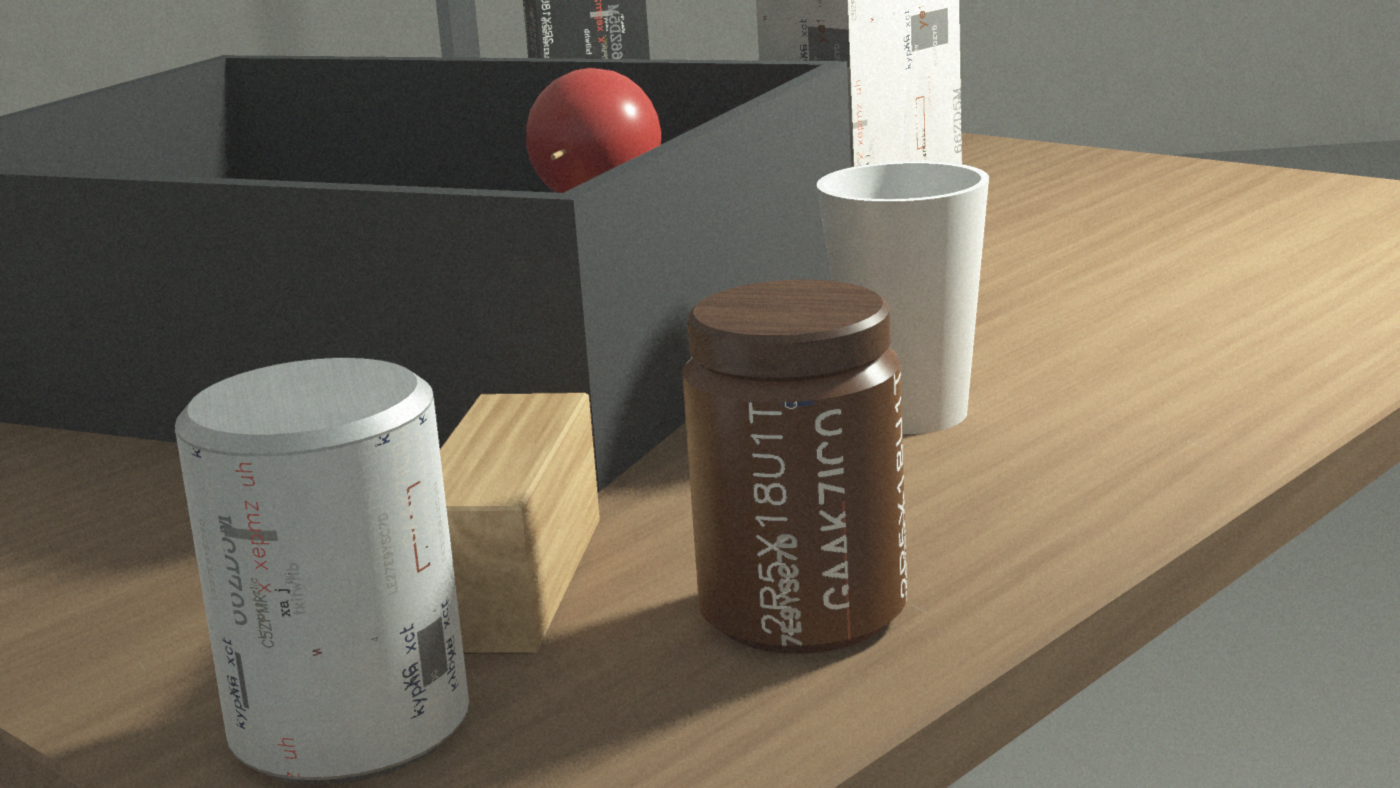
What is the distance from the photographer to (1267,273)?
0.979 m

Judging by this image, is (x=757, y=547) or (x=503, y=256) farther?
(x=503, y=256)

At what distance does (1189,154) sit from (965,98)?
1.785 ft

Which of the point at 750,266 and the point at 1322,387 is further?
the point at 750,266

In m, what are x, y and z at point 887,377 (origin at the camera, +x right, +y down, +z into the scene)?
(0.059, -0.005, 0.590)

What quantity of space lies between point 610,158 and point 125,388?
0.241 meters

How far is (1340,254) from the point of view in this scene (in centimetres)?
100.4

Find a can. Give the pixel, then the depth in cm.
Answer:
(325,567), 52.5 cm

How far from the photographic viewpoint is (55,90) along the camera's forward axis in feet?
14.142

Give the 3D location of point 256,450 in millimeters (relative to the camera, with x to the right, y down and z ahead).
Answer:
(-121, 15, 513)

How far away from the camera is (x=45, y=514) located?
2.521 feet

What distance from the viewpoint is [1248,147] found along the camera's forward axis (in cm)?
438.3

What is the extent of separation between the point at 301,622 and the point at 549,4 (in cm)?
74.2

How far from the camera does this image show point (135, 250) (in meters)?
0.813

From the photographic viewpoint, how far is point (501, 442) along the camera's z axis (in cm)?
66.0

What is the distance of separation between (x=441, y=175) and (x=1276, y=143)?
3.649 meters

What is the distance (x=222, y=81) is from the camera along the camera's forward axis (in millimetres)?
1120

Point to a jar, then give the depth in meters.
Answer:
(796, 464), 0.582 meters

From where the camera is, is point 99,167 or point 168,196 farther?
point 99,167
